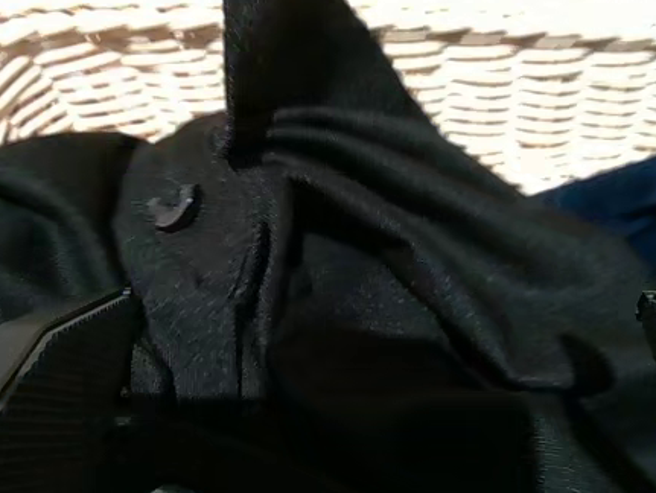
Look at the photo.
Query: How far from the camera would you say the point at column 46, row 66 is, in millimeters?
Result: 167 millimeters
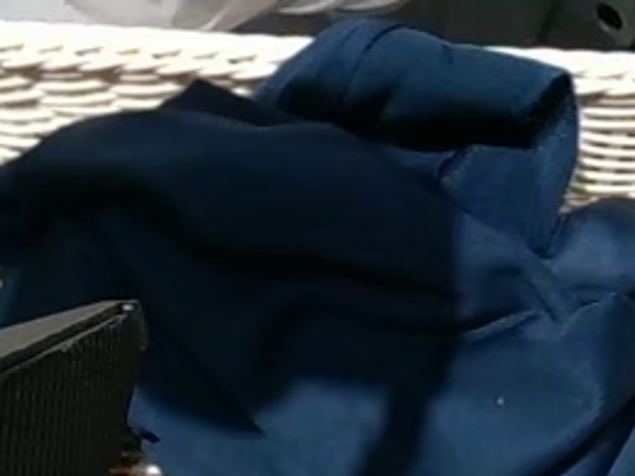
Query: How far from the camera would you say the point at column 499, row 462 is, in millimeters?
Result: 232 millimeters
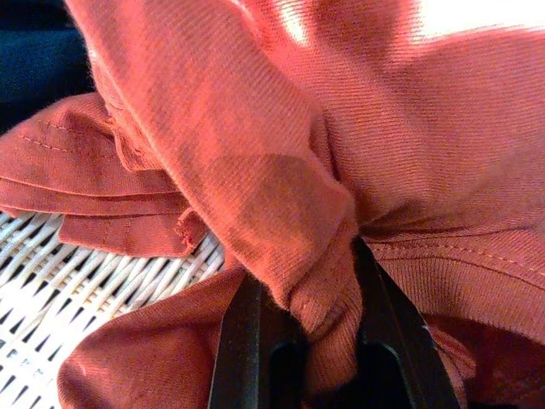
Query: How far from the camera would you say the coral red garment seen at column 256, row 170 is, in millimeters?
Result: 71 millimeters
